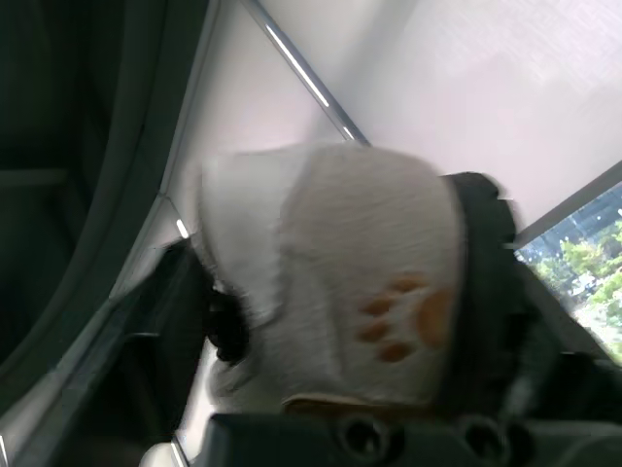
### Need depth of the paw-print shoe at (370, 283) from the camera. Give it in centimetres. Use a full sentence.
From the viewpoint of this photo, the paw-print shoe at (370, 283) is 7.2 cm away.

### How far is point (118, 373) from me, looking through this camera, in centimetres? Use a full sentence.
From the viewpoint of this photo, point (118, 373) is 6.3 cm away.

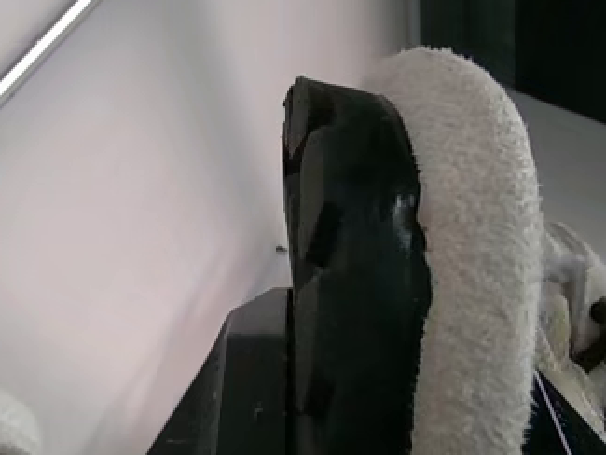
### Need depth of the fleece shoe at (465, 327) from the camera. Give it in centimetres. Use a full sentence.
From the viewpoint of this photo, the fleece shoe at (465, 327) is 6.0 cm away.

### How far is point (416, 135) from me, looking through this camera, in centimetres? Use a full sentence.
From the viewpoint of this photo, point (416, 135) is 7.3 cm away.

